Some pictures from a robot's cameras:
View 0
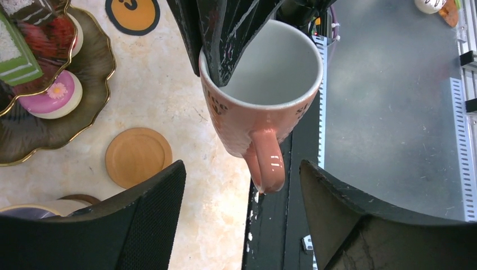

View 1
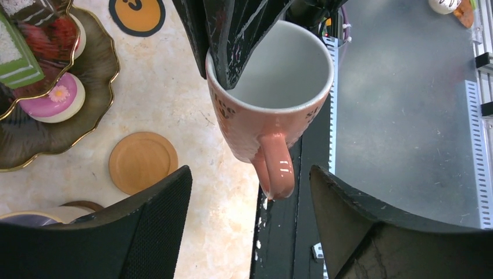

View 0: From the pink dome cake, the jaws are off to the right as seen in the photo.
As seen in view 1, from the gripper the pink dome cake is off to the left.
